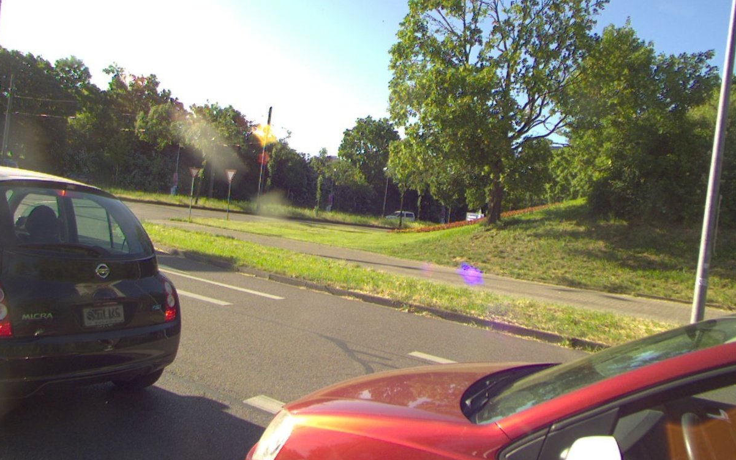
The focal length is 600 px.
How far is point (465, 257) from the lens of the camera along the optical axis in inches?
827

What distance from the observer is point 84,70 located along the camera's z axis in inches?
2828

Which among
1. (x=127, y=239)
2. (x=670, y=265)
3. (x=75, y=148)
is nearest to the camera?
(x=127, y=239)

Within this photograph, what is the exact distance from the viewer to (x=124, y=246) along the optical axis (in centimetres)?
413

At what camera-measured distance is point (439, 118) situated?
19982 millimetres

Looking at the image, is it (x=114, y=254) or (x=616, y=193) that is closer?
(x=114, y=254)

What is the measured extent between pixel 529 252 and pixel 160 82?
67872 millimetres

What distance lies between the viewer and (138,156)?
240 feet

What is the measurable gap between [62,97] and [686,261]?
63.6 m

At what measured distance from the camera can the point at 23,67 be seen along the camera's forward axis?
203ft

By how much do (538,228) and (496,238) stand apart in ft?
5.31

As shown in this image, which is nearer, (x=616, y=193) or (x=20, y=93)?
(x=616, y=193)

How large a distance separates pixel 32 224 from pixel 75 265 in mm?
1193

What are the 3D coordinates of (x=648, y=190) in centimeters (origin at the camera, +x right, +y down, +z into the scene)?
(944, -131, 2081)

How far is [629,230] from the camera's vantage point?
2062cm

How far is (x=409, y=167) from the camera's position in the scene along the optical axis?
26.9 m

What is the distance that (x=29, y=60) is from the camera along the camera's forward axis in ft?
210

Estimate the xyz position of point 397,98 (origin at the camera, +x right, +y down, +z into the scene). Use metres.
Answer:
(1.05, -4.60, 21.97)

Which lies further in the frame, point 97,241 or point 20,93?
point 20,93

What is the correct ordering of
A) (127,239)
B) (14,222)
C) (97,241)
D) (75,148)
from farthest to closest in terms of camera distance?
(75,148) > (127,239) > (97,241) > (14,222)

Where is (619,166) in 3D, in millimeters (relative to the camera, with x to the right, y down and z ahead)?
(8923, -2199, 21904)

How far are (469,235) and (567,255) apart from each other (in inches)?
217

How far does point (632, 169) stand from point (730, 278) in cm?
606
